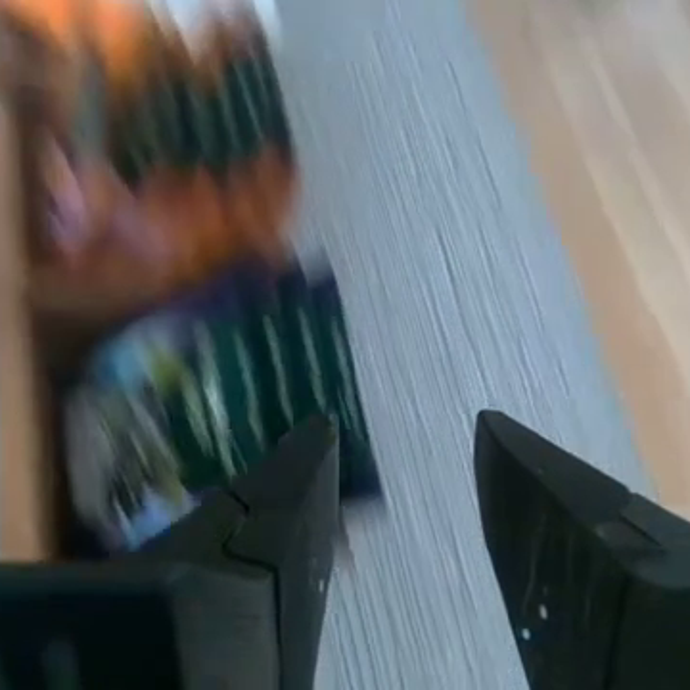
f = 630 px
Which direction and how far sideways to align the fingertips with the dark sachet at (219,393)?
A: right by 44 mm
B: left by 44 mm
B
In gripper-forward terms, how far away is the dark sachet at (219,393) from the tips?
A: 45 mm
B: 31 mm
A
